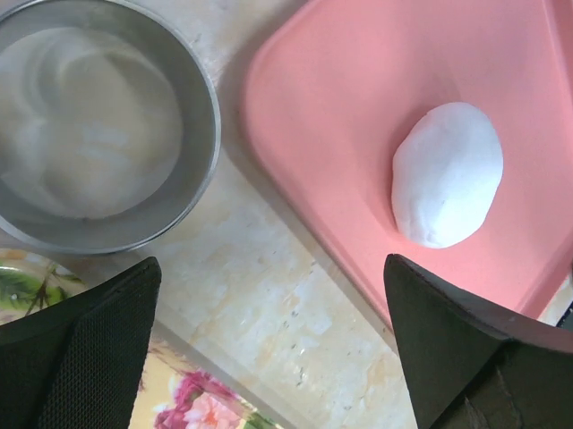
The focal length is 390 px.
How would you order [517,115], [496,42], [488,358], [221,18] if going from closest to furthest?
[488,358], [221,18], [496,42], [517,115]

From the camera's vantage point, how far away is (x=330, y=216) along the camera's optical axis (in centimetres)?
19.6

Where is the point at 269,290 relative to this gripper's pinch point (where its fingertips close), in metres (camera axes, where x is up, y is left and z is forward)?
(-0.018, 0.003, 0.040)

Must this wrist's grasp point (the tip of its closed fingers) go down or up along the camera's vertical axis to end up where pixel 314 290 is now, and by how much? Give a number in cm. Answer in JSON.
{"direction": "down", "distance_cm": 2.1}

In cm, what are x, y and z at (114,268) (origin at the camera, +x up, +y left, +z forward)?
(-2.1, 6.7, 14.8)

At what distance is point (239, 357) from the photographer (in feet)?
0.62

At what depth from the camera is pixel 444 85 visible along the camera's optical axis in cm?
21.6

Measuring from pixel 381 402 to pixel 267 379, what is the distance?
0.332 ft

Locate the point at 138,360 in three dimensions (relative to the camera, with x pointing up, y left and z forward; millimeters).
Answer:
(-46, 47, 120)

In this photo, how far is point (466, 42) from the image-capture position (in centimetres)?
21.7

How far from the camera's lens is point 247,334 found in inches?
7.43

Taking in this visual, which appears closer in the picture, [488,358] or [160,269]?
[488,358]

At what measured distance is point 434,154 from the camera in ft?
0.60

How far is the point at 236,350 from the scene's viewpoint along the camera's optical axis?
0.19 meters

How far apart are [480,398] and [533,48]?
0.827ft

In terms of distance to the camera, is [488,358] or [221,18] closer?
[488,358]

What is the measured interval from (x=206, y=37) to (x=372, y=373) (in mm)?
214

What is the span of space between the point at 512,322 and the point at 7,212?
14.8 cm

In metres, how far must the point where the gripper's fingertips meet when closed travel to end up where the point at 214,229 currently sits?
0.03

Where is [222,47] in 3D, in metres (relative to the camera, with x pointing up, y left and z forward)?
(0.065, 0.025, 0.150)

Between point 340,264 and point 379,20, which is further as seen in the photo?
point 340,264

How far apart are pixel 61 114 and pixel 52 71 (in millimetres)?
14

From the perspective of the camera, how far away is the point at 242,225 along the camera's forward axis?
17.3 cm

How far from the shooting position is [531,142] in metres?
0.28

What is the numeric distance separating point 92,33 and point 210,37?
0.04 meters

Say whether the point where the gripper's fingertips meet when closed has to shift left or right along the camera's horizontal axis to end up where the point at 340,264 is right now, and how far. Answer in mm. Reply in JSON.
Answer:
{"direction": "right", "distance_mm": 34}

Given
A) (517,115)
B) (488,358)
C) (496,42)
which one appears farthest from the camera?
(517,115)
